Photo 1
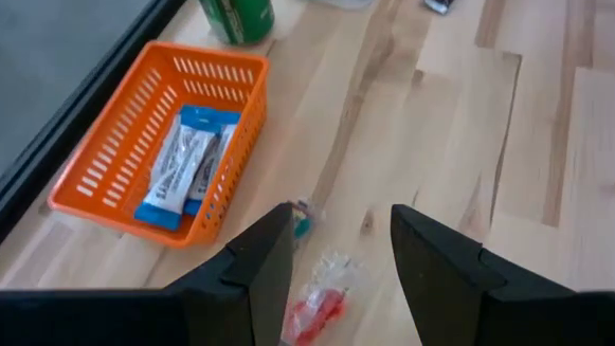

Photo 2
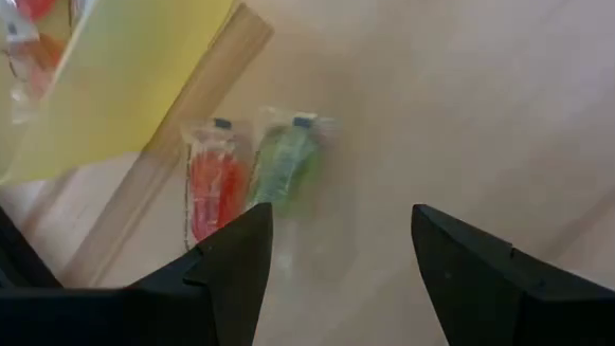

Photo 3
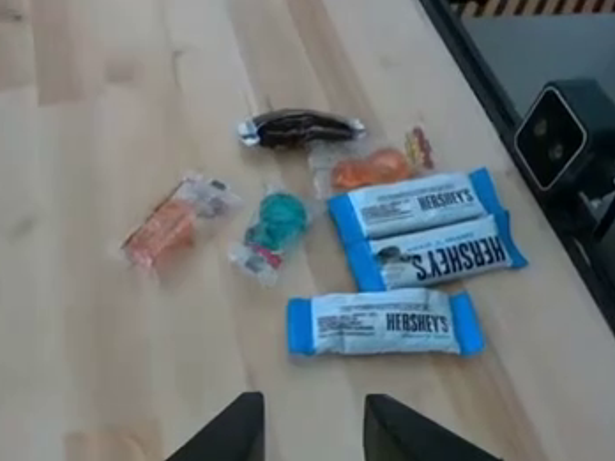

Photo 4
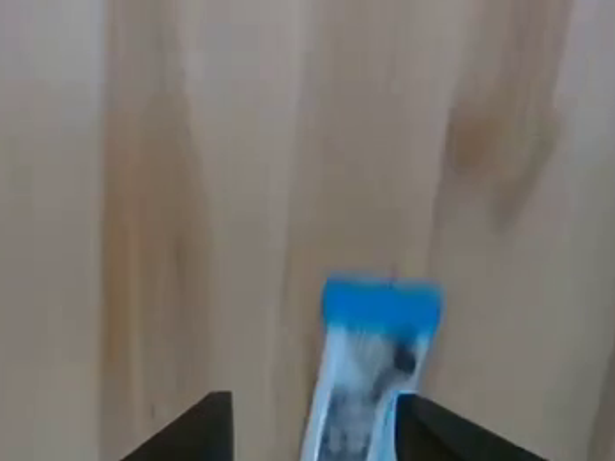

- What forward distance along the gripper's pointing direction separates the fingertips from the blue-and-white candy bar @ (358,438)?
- About 4.5 cm
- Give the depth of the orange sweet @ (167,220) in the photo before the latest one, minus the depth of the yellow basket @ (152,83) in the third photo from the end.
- 16.4 cm
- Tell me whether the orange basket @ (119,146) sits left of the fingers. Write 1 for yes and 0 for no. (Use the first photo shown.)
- 1
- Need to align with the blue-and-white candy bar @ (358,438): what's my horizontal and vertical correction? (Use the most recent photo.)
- Right: 1.6 cm, down: 3.3 cm
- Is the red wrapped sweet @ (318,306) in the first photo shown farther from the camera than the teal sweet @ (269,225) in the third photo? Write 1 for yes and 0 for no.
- 0
